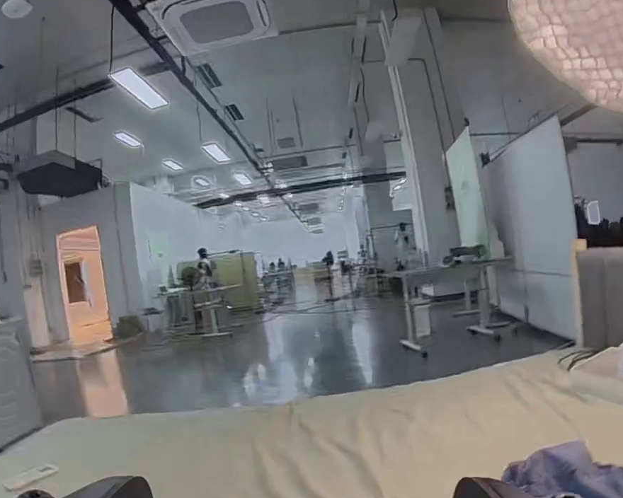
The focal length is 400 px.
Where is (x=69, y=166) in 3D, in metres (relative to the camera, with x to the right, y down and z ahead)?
(-4.193, -1.559, 6.189)

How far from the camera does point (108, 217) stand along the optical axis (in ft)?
22.980

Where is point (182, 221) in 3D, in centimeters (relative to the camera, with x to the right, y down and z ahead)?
(-252.5, -58.6, 766.0)

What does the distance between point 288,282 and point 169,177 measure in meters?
3.340

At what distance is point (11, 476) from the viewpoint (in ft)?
2.406

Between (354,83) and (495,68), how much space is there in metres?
2.711

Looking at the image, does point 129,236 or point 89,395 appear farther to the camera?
point 129,236

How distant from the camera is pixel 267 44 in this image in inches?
264.88

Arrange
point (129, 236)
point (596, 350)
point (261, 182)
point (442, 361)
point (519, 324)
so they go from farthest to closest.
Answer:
1. point (261, 182)
2. point (129, 236)
3. point (519, 324)
4. point (442, 361)
5. point (596, 350)

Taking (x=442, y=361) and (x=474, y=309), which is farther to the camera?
(x=474, y=309)

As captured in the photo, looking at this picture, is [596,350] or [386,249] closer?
[596,350]

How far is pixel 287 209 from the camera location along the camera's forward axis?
7.768 meters

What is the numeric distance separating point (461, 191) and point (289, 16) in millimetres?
4102

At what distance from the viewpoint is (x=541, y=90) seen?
21.871ft

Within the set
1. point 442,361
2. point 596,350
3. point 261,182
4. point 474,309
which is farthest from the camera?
point 261,182

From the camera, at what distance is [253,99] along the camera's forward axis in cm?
825.5

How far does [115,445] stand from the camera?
0.953 metres

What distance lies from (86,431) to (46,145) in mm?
7329

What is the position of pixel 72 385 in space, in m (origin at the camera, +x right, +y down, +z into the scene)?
(-2.690, 1.452, 3.808)

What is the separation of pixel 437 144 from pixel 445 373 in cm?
452.1

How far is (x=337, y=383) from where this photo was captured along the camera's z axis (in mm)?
2923

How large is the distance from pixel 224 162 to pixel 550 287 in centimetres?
650.2

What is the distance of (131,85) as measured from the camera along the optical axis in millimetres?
4353
